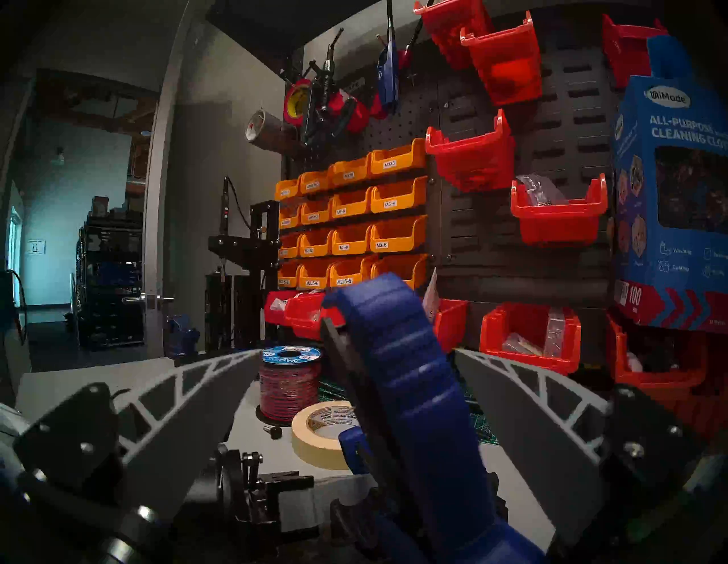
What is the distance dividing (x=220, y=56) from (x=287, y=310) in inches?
66.26

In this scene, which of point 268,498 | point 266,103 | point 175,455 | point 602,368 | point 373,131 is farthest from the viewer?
point 266,103

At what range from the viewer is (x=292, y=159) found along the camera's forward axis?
795 mm

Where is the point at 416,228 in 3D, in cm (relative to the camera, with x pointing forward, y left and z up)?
(48.7, -10.2, 9.1)

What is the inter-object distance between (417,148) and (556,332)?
0.375 meters

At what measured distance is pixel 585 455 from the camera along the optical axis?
4.9cm

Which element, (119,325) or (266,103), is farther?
(119,325)

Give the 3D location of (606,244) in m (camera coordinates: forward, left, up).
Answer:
(0.361, -0.371, 0.053)

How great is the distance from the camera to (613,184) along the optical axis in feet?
0.994

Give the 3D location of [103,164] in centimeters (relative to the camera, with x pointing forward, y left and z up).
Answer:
(345.1, 385.5, 174.2)

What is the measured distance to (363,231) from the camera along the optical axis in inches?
23.24

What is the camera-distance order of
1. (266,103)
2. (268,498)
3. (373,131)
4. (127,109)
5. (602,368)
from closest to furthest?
(268,498), (602,368), (373,131), (266,103), (127,109)

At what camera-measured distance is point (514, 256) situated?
0.447m

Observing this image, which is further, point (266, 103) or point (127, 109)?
point (127, 109)

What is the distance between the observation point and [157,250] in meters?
1.004

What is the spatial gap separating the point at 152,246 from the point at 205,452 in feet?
3.968

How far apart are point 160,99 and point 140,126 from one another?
4.300m

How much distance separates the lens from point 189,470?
0.064 meters

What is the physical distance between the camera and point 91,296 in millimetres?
3195

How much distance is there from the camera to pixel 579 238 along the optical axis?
285 millimetres

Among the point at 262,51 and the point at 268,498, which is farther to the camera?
the point at 262,51

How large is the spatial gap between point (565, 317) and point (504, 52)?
355mm

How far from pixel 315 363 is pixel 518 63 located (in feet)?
1.658
